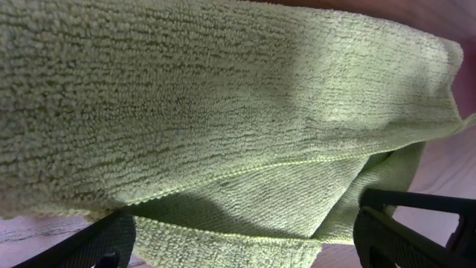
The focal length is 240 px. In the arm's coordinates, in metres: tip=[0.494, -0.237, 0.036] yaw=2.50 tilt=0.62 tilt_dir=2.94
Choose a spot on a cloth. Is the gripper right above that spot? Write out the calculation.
Cloth: at (239, 110)
Going straight down, the gripper lands at: (205, 192)
Error right in the picture ≈ 0.016 m
Error up in the picture ≈ 0.040 m
Picture right, in the arm's axes = (cos(yaw), sin(yaw)) = (cos(2.50), sin(2.50)) = (-0.801, 0.598)
Picture up, in the arm's axes = (-sin(yaw), cos(yaw)) = (-0.598, -0.801)
Move = error right × picture right + error up × picture up = 0.016 × (-0.801, 0.598) + 0.040 × (-0.598, -0.801) = (-0.037, -0.022) m
Target = tip + move = (0.494, -0.237) + (-0.037, -0.022) = (0.457, -0.259) m
Distance to move = √((-0.037)² + (-0.022)²) = 0.043 m
Lined up (within 0.02 m)? 0.043 ≥ 0.02, so no
